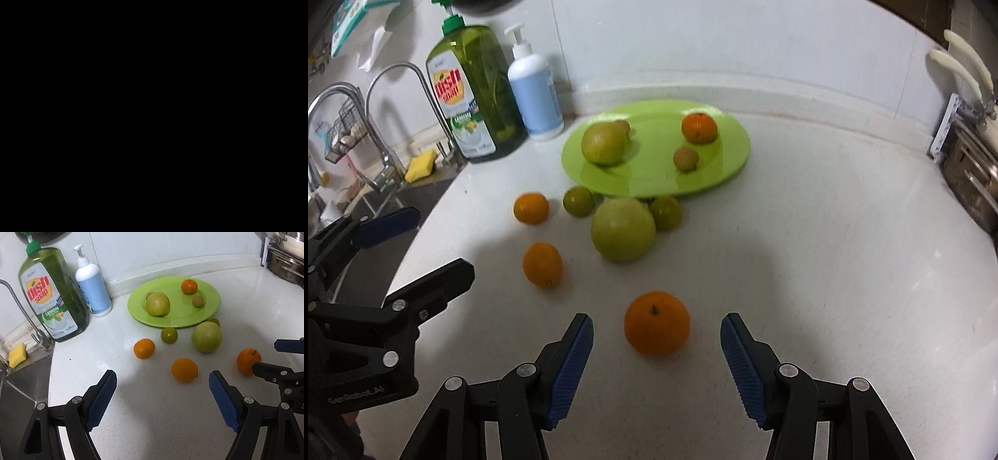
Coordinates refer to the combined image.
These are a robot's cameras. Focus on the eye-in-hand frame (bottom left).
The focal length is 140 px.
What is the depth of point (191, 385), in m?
0.188
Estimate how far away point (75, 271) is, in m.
0.296
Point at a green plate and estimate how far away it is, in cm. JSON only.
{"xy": [209, 307], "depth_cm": 28.2}
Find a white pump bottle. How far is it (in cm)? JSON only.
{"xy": [92, 289], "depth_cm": 27.0}
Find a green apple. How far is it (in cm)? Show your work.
Position in the image: (157, 304)
Endpoints: (144, 304), (169, 304)
Apparent span = 169 − 144 = 25 px
True span ≈ 4.9 cm
Depth = focal length × true span ÷ apparent span = 140 × 4.9 ÷ 25 = 27.4 cm
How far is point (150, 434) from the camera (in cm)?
14.4
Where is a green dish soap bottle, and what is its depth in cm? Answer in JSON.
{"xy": [50, 294], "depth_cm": 20.0}
